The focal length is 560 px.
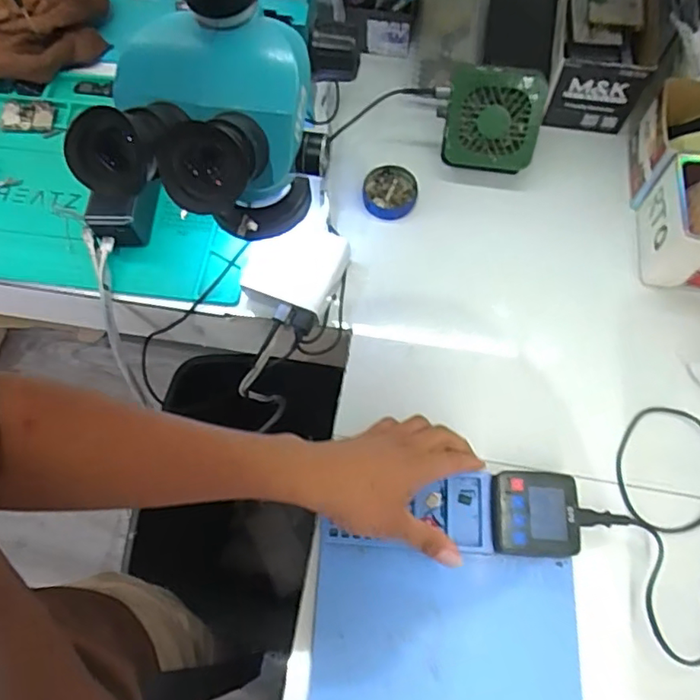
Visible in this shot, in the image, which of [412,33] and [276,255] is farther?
[412,33]

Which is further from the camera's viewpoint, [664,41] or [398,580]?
[664,41]

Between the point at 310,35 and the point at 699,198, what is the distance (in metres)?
0.407

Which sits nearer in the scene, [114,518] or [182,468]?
[182,468]

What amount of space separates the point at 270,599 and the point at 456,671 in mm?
767

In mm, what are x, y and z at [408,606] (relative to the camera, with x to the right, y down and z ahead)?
(51, 221, 485)

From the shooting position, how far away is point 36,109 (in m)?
0.698

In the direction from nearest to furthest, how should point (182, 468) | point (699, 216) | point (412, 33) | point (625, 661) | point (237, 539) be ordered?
point (182, 468)
point (625, 661)
point (699, 216)
point (412, 33)
point (237, 539)

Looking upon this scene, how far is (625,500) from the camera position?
51.3cm

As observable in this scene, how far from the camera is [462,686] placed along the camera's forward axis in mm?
465

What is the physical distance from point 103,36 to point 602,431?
0.795 metres

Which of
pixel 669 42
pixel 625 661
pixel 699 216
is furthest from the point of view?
pixel 669 42

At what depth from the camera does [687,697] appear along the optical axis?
0.451 m

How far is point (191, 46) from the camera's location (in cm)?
38.3

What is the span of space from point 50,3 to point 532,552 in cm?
82.0

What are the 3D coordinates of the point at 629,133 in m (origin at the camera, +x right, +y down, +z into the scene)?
(0.327, -0.253, 0.660)

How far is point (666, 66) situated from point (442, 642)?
0.630 metres

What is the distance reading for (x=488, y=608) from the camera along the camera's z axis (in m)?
0.481

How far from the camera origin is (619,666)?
0.468 m

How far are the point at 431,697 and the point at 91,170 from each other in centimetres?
46.7

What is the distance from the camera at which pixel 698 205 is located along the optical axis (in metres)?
0.560

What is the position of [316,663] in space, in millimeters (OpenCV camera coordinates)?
(-28, 262, 472)

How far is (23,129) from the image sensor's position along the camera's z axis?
69.7cm
